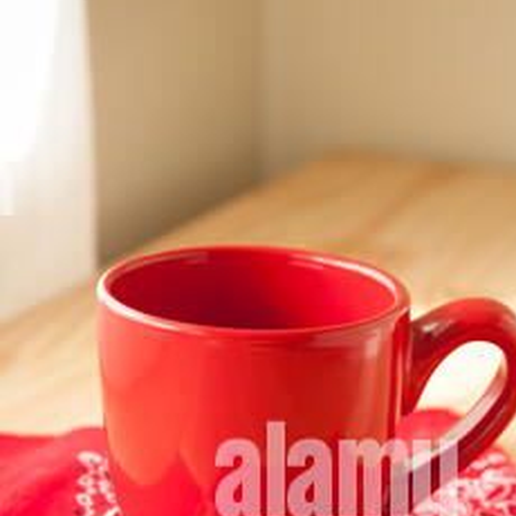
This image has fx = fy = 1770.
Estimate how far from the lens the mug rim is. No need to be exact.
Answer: 48 cm
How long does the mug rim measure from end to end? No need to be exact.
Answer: 9 cm
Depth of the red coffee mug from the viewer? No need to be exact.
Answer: 48 cm
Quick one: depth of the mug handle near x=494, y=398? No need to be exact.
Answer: 54 cm
